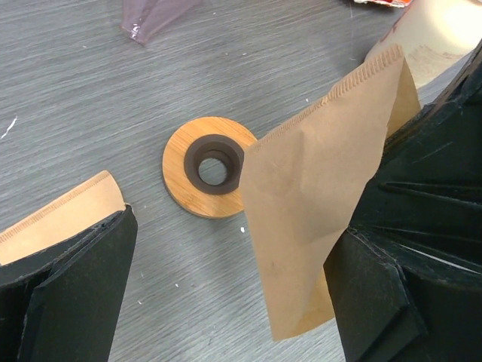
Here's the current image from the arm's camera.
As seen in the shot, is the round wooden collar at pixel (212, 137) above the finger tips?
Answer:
Yes.
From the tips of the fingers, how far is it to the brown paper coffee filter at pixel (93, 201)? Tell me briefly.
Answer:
19.6 centimetres in a straight line.
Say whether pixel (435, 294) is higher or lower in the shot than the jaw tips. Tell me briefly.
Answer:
Pixel (435, 294) is lower in the shot.
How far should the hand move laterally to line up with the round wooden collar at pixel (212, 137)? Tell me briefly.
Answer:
Around 1.9 centimetres to the left.
